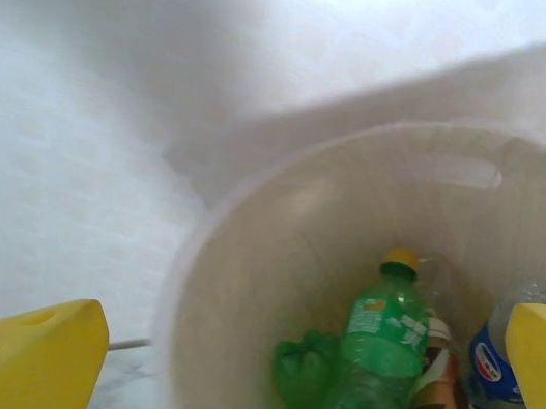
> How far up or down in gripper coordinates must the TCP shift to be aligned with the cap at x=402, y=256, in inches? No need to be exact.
down by 6in
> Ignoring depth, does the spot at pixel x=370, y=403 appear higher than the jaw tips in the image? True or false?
false
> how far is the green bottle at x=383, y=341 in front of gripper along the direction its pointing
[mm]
137mm
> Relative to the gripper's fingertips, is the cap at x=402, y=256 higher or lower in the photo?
higher
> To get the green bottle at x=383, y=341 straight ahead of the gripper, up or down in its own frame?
down
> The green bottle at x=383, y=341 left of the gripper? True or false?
false
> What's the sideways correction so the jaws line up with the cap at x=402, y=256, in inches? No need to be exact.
right by 3in
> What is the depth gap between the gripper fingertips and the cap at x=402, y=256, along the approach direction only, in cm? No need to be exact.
22cm
